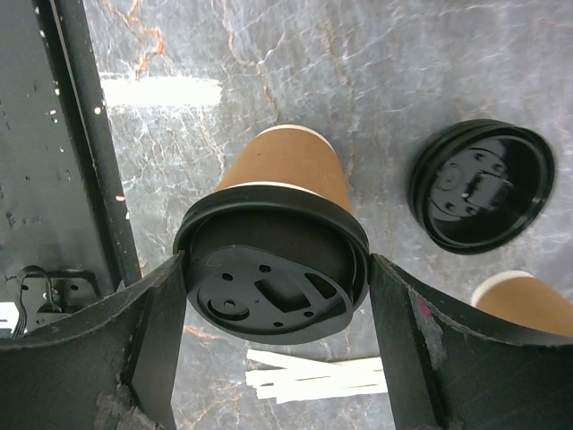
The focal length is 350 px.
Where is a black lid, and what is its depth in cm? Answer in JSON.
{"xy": [480, 185], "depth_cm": 23.8}
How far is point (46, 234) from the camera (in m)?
0.271
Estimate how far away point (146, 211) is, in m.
0.267
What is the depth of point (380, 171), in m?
0.257
